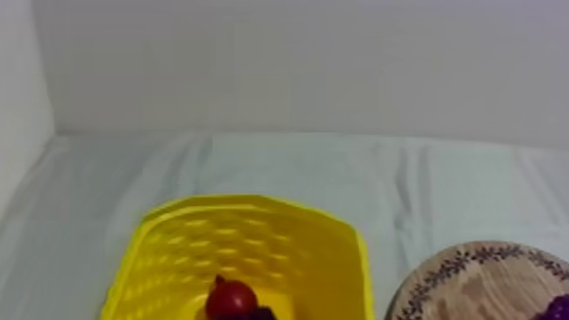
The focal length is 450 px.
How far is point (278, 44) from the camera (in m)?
0.635
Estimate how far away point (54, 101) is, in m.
0.718
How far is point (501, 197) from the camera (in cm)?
57.3
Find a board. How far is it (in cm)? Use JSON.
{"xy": [469, 299], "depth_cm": 43.5}
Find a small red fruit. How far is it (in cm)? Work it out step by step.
Pixel: (232, 301)
Opposite edges: (205, 302), (252, 290)
Apparent size = sqrt((252 - 205)^2 + (302 - 290)^2) = 49 px
True size: about 4.4 cm
Distance from the camera = focal length * true size / apparent size = 450 * 4.4 / 49 = 40.4 cm
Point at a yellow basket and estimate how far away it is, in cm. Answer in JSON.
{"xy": [256, 240], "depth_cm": 42.6}
